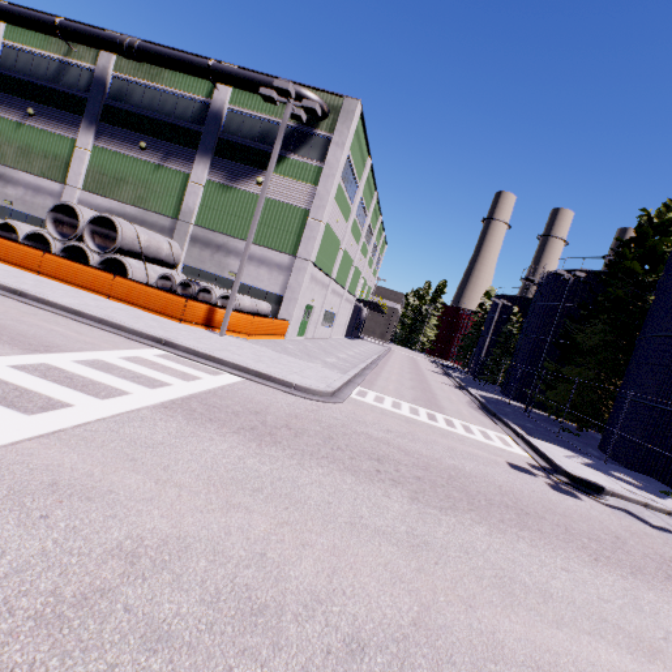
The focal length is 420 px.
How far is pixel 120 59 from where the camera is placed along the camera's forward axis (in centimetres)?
2840

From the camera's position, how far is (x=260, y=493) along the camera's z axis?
5.59 meters

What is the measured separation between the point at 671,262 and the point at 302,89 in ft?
71.1

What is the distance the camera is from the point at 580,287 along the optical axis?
33.4 meters

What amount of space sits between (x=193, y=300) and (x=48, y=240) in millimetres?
11333

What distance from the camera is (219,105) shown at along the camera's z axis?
2711 cm

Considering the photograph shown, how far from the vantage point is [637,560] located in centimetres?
713

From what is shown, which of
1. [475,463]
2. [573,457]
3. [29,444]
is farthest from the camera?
[573,457]

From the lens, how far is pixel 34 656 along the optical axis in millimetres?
2637

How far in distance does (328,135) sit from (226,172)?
680cm

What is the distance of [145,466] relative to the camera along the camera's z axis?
5450 millimetres

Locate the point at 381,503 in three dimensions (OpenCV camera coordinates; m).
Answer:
(0.73, 2.64, 6.41)

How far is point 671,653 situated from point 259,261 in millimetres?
25456

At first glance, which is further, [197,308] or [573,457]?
[197,308]

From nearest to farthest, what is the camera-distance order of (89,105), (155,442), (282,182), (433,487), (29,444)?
(29,444) → (155,442) → (433,487) → (282,182) → (89,105)

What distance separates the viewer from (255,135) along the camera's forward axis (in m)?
27.1

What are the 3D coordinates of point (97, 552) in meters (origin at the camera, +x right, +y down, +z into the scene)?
(-2.06, 1.89, 3.69)

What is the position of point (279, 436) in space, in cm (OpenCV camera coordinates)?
(-108, 198, 815)

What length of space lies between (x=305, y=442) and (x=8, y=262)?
18023mm

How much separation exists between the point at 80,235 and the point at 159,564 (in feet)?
73.0

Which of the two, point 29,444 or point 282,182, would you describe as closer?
point 29,444

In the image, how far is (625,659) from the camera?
4.18 metres

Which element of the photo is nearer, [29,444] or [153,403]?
[29,444]
